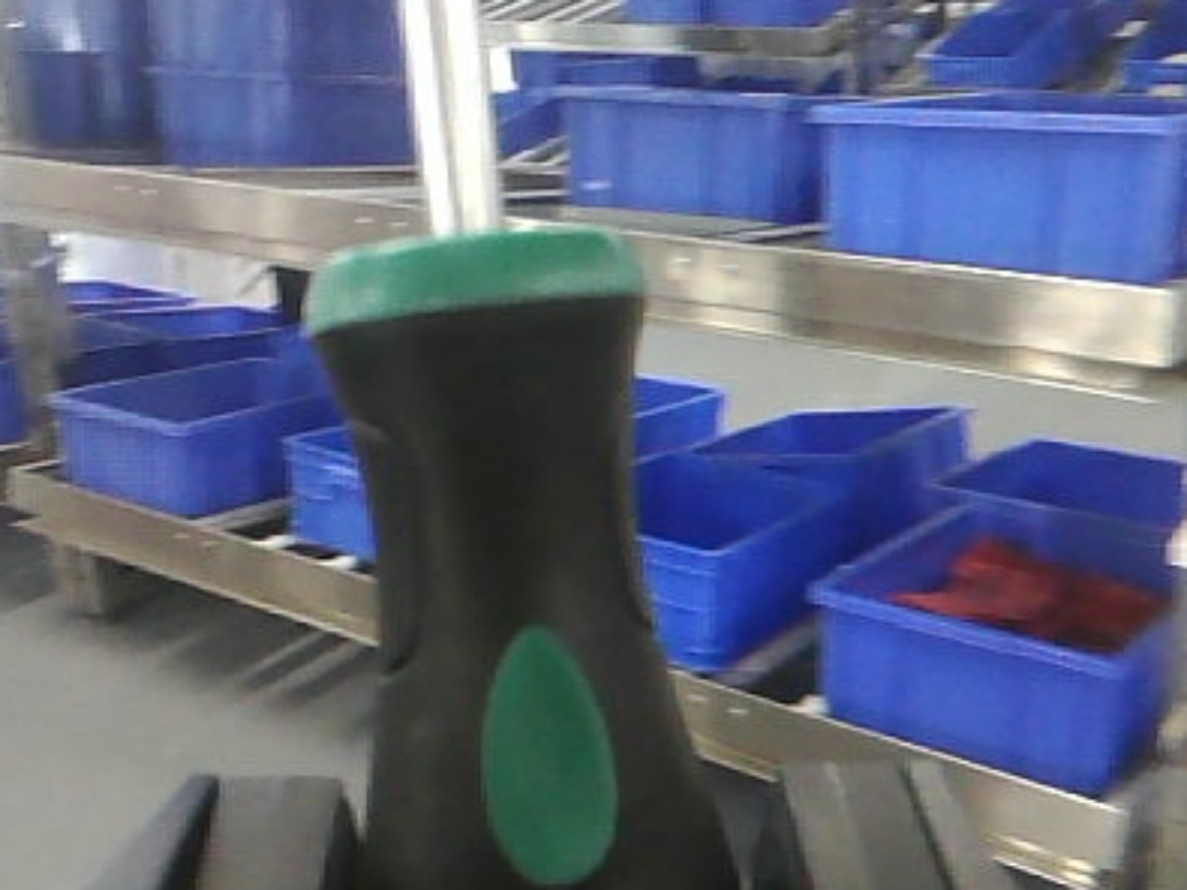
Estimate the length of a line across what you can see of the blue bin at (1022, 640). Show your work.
Real size ≈ 36.2 cm
Edges: (827, 580), (1166, 684)
Size in the image = √((1166 − 827)² + (684 − 580)²) = 355 px
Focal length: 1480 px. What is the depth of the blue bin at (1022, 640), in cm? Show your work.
Depth = focal length × real size / size in the image = 1480 × 36.2 / 355 = 150.9 cm
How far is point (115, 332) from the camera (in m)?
2.92
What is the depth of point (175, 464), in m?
2.23
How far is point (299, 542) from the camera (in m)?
2.21
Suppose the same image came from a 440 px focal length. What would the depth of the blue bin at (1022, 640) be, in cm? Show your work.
Depth = focal length × real size / size in the image = 440 × 36.2 / 355 = 44.9 cm
